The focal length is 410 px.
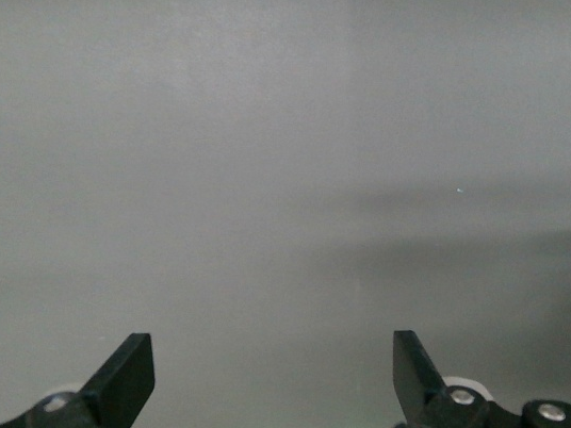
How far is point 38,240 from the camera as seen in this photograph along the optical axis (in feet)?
1.921

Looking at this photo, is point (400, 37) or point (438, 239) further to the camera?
point (438, 239)

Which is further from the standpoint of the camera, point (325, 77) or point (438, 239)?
point (438, 239)

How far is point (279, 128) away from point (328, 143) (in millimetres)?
65

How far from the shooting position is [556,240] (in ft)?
1.760

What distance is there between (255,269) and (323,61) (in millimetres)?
289

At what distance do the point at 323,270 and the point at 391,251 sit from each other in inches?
3.79

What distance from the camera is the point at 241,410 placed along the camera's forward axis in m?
0.640

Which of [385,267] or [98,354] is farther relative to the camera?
[98,354]

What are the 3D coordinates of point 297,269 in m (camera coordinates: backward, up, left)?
(-0.572, -0.077, -0.017)

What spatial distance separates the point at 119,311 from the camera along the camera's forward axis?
608 millimetres

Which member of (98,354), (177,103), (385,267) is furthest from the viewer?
(98,354)

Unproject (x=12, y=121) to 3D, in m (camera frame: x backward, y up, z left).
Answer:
(-0.543, 0.120, 0.355)

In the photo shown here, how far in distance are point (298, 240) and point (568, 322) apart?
1.306ft

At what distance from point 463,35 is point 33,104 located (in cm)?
54.5

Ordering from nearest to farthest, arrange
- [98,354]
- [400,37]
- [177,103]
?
[400,37] < [177,103] < [98,354]

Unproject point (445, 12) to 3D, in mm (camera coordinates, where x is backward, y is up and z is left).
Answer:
(-472, 239, -190)

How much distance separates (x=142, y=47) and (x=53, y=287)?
0.362 meters

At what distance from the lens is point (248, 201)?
0.551 metres

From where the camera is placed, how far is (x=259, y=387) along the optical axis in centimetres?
62.7

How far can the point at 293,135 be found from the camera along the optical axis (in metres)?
0.523

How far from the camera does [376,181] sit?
0.532m

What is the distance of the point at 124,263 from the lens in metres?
0.587
